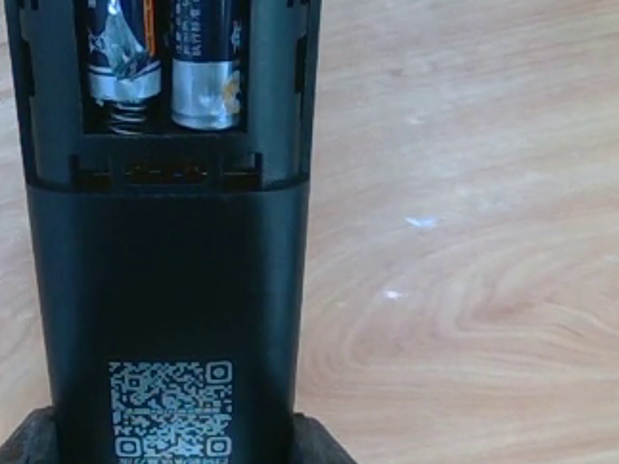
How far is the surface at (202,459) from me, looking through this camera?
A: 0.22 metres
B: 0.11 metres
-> B
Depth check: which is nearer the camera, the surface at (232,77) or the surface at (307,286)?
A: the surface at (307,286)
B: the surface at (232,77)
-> B
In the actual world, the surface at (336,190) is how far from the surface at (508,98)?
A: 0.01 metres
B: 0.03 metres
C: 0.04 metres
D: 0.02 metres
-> C
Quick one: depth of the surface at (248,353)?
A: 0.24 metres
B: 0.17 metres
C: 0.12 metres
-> C
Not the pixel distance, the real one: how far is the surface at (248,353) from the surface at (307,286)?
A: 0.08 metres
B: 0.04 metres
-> A
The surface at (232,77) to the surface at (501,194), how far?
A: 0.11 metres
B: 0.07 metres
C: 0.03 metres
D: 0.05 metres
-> A
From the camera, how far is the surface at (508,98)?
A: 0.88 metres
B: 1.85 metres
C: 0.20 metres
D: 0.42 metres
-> C
